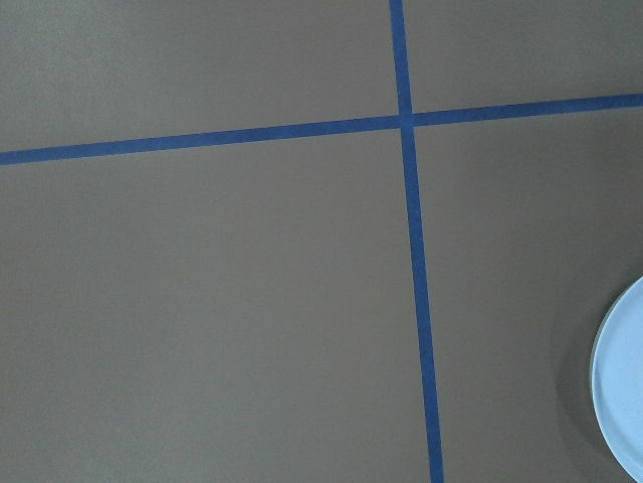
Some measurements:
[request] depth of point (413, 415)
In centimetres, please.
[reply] Approximately 35.1 cm
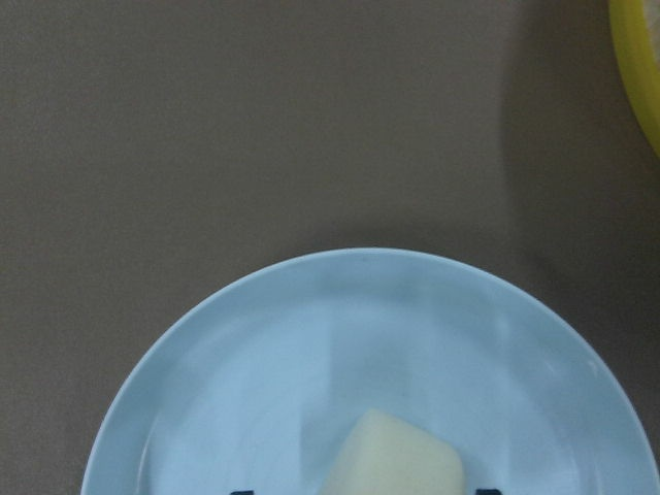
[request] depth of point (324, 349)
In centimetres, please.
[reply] Approximately 17.0 cm
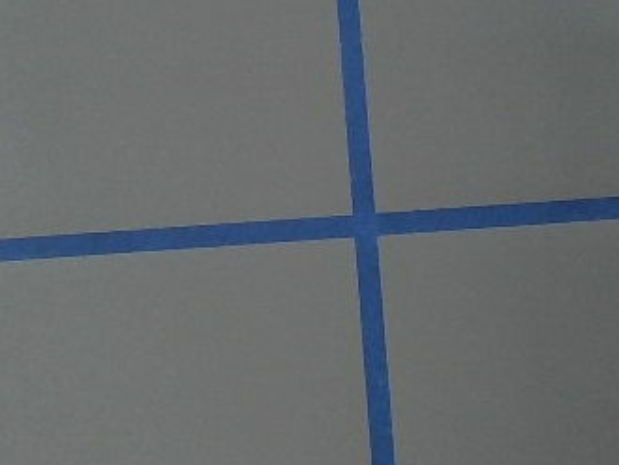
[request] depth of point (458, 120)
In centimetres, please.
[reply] Approximately 38.8 cm
